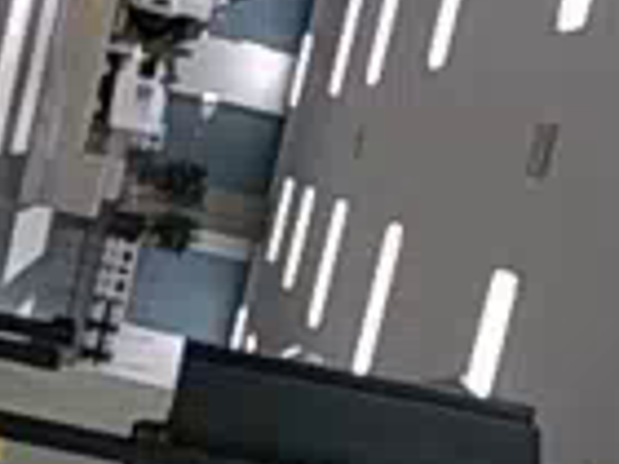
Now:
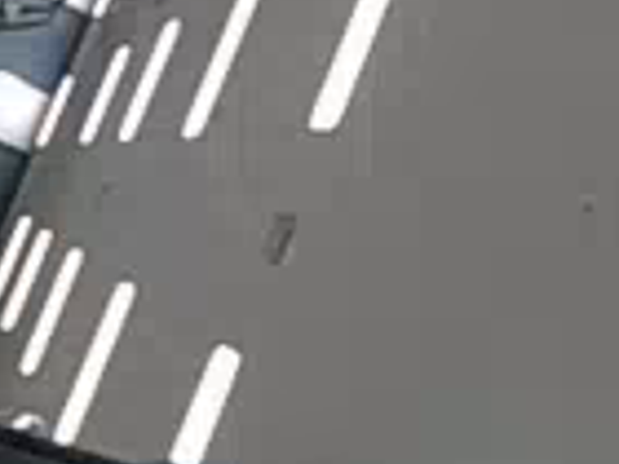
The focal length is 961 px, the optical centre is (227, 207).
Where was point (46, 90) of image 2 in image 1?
[289, 51]
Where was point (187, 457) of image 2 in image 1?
[478, 381]
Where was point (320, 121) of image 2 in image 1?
[568, 20]
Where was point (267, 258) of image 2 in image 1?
[532, 174]
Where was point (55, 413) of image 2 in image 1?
[344, 359]
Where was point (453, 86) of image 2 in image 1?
out of view
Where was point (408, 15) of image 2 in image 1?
out of view
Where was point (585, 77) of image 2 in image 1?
out of view
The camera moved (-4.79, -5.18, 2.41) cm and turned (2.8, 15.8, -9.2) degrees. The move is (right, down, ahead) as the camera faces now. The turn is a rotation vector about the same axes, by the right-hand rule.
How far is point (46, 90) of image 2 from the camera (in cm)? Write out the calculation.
Match in image 1: (289, 51)
Lens distortion: small
With the camera's turn undone = (289, 51) rotated by (-2.8, -15.8, 9.2) degrees = (43, 87)
Disparity in x = 43 - 46 = -3 px, too small to triangulate
Depth ≈ 1191.2 cm
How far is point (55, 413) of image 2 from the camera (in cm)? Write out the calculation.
Match in image 1: (344, 359)
Lens distortion: small
With the camera's turn undone = (344, 359) rotated by (-2.8, -15.8, 9.2) degrees = (48, 405)
Disparity in y = 405 - 413 = -8 px, too small to triangulate
Depth ≈ 692.5 cm
